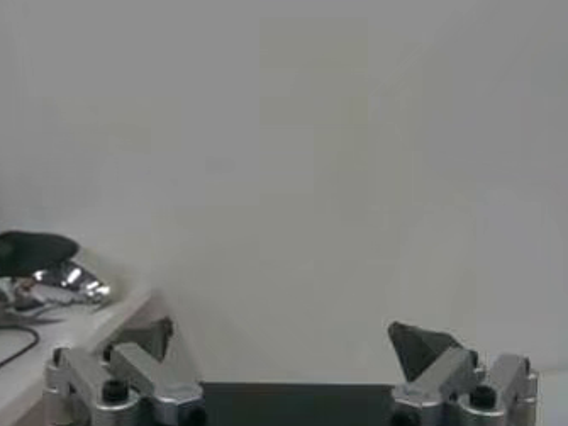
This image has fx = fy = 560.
Distance of the point at (180, 177) from camera < 0.29 m?
Options: No | Yes
=> No
Estimate the real-world distance between the point at (180, 177) and the point at (445, 201).
Options: 0.15 m | 0.32 m | 0.03 m | 0.07 m
=> 0.32 m
Tell me the distance from the viewpoint to the point at (336, 357).
Options: 0.71 m | 0.41 m | 0.14 m | 0.24 m
=> 0.71 m
Please determine how far apart the point at (228, 379) and the point at (336, 357) are.
Options: 0.04 m | 0.08 m | 0.02 m | 0.14 m
=> 0.14 m
how far away is the point at (253, 160) from the camera in this shot
Options: 1.43 m | 0.69 m | 2.97 m
=> 0.69 m
Estimate how far from the lens the point at (478, 248) is.
Options: 2.30 m | 0.67 m | 1.24 m
=> 0.67 m
depth of the point at (228, 379)
Options: 0.40 m | 0.73 m | 2.37 m | 1.32 m
=> 0.73 m
Could you work out the distance between the point at (429, 313) and the point at (253, 160)?
Options: 0.28 m | 0.15 m | 0.54 m
=> 0.28 m
